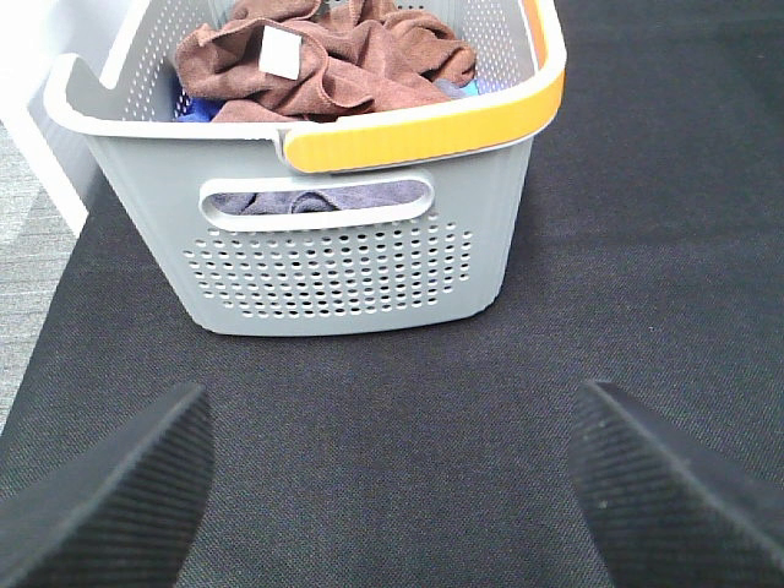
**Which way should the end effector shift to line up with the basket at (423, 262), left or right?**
right

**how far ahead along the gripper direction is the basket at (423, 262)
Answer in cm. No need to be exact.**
24 cm

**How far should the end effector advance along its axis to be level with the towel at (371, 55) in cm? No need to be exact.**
43 cm

